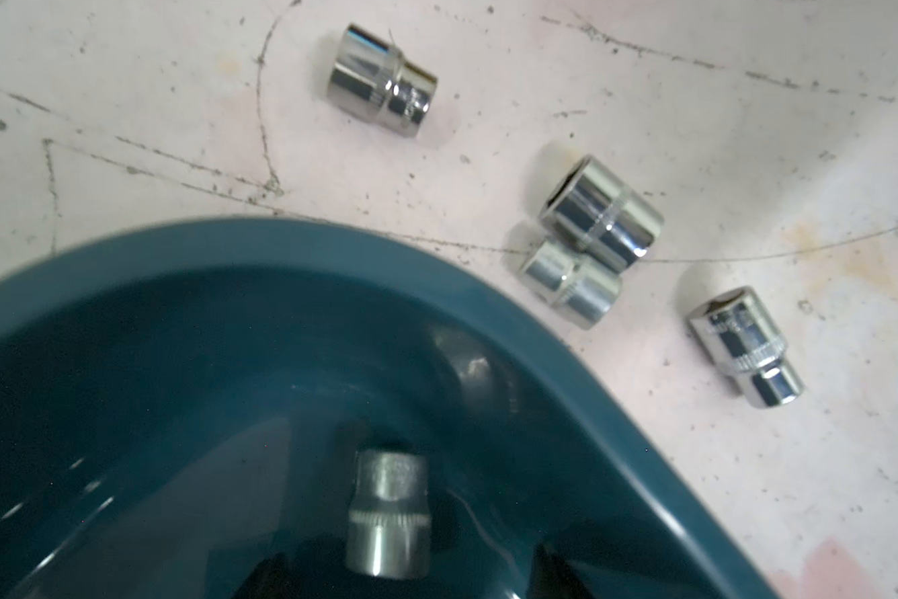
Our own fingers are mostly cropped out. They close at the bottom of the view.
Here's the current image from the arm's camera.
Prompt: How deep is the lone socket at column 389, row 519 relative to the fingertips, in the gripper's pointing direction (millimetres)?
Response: approx. 6 millimetres

